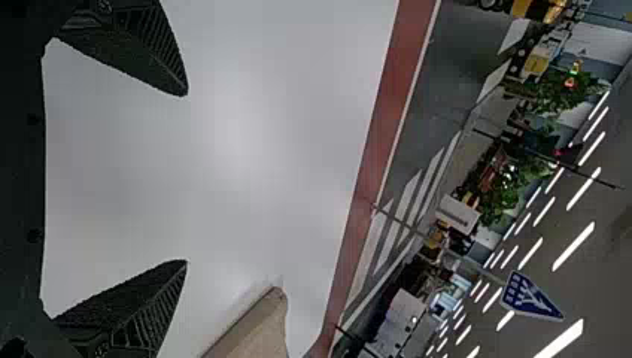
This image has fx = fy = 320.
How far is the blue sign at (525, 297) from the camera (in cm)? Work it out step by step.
Real size: about 54.1 cm
Edge pixels: (505, 286), (562, 318)
Apparent size = sqrt((562 - 505)^2 + (318 - 286)^2) = 65 px
Depth = focal length * real size / apparent size = 320 * 54.1 / 65 = 266.3 cm
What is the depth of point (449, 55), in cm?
337.2
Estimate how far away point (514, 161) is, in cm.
871.2
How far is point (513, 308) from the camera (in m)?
2.633
